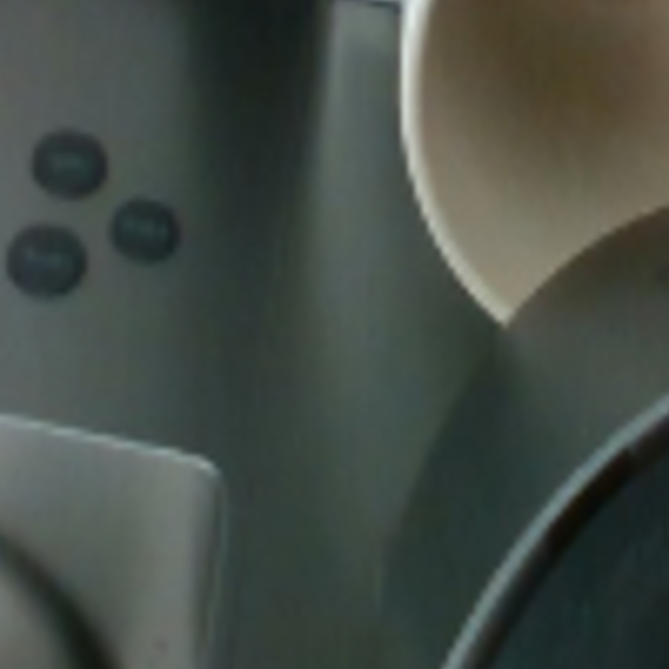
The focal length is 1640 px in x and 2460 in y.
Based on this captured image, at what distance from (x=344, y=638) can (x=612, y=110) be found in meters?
0.117

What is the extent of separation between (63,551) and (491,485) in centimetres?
18.1

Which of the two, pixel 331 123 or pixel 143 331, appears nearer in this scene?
pixel 143 331

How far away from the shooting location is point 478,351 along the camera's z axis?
0.347 meters

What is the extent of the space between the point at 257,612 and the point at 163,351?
51mm

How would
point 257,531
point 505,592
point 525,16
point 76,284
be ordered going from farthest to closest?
point 525,16
point 76,284
point 257,531
point 505,592

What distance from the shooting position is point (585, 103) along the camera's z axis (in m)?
0.377

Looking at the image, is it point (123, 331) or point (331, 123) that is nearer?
point (123, 331)

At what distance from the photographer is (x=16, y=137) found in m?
0.375

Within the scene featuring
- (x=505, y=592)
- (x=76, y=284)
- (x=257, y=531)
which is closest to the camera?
(x=505, y=592)

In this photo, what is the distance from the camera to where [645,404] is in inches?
6.33

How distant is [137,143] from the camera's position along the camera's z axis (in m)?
0.378

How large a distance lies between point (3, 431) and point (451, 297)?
9.7 centimetres

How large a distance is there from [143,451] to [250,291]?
1.54 inches

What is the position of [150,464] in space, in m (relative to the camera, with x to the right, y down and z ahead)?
(-0.037, 0.018, 0.332)

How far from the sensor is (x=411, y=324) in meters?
0.353

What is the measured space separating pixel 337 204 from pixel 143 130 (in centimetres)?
4.6

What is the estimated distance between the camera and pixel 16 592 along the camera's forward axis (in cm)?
35.0

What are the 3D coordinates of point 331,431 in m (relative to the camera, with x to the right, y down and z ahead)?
(-0.001, 0.013, 0.335)

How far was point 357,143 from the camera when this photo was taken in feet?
1.262

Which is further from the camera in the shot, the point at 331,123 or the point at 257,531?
the point at 331,123

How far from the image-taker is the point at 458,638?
0.162 metres

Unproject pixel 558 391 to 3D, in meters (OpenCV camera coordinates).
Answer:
(0.025, 0.004, 0.182)
